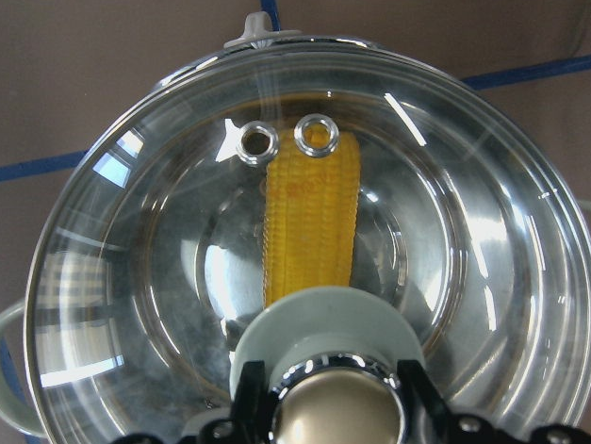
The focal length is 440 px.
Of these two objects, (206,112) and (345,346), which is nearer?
(345,346)

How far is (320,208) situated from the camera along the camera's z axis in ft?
0.721

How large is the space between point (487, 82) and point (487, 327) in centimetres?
17.2

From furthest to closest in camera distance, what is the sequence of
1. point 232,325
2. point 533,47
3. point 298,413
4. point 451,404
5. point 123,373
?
1. point 533,47
2. point 232,325
3. point 451,404
4. point 123,373
5. point 298,413

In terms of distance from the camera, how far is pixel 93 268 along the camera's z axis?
0.192m

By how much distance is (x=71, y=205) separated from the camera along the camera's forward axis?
171mm

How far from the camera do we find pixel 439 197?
24.3cm

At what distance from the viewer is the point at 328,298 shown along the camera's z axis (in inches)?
6.19

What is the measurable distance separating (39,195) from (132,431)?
18.3 cm

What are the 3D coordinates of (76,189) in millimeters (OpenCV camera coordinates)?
(-85, -13, 170)

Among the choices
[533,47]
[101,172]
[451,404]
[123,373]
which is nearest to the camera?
[101,172]

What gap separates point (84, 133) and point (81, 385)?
0.175 m

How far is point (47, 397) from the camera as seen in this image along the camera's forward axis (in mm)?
183

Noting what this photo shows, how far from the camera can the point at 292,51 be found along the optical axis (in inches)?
6.80

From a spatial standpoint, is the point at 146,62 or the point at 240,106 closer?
the point at 240,106

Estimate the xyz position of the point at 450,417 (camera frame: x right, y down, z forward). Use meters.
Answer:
(0.041, 0.051, 0.114)

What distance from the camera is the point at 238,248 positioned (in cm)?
27.0

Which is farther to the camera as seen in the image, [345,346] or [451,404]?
[451,404]

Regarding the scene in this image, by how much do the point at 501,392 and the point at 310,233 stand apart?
0.125 m

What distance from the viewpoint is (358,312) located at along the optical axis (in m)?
0.156

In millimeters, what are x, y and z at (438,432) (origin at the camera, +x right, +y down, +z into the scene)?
(38, 55, 114)

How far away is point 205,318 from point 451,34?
24.8 centimetres
